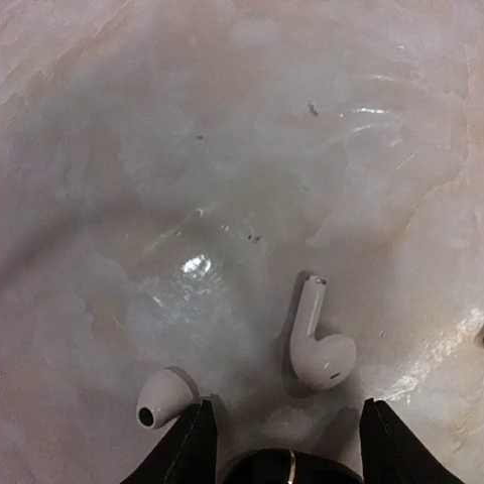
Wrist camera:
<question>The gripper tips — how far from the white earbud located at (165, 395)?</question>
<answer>3.5 centimeters</answer>
